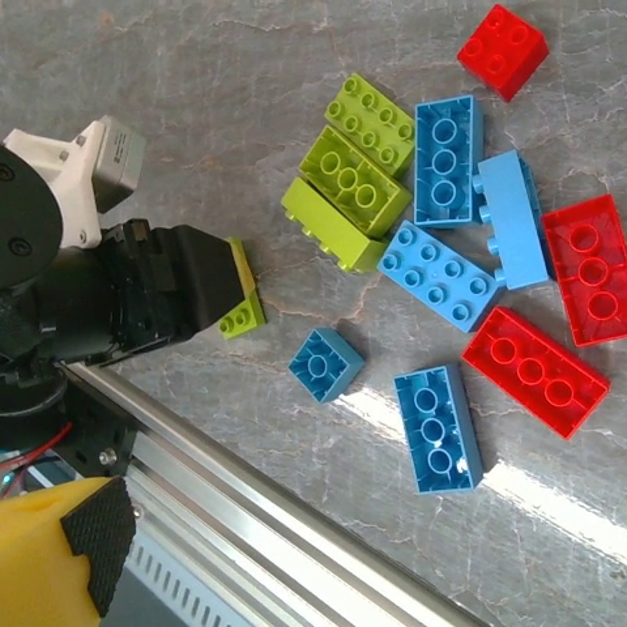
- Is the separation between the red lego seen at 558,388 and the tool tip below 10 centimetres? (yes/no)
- no
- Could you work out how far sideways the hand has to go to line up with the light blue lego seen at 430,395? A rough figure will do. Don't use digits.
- right by three centimetres
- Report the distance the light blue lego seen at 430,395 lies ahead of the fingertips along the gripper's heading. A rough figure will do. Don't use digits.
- sixteen centimetres
